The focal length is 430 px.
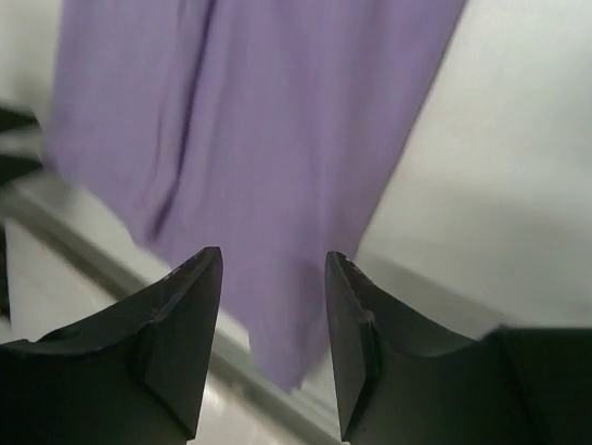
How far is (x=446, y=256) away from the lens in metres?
0.18

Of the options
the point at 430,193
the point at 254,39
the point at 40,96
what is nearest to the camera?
the point at 430,193

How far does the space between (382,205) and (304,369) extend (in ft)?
0.34

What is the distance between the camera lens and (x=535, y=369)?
33 mm

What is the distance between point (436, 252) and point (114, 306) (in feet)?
0.43

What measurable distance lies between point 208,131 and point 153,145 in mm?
50

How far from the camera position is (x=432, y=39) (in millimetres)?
160

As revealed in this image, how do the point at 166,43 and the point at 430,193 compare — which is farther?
the point at 166,43

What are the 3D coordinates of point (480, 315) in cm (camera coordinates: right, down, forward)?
(7.5, 3.7, 17.3)

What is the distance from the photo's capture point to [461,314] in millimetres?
177

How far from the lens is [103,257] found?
12.68 inches

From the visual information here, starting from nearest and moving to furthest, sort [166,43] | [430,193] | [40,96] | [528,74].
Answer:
[528,74], [430,193], [166,43], [40,96]

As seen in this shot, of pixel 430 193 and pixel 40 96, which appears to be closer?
pixel 430 193

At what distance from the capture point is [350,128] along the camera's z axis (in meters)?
0.19

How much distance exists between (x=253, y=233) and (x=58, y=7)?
21.9cm

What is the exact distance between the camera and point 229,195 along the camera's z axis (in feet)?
0.77

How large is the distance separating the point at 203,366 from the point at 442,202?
110 mm

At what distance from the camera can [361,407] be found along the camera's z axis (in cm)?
8.6

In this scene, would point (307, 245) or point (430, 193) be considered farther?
point (307, 245)

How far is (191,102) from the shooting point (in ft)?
0.78

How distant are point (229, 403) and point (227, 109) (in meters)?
0.18

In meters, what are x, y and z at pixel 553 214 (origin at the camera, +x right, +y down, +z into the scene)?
(0.091, -0.003, 0.151)

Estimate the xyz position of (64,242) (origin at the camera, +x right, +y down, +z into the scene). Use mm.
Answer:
(-194, 17, 351)
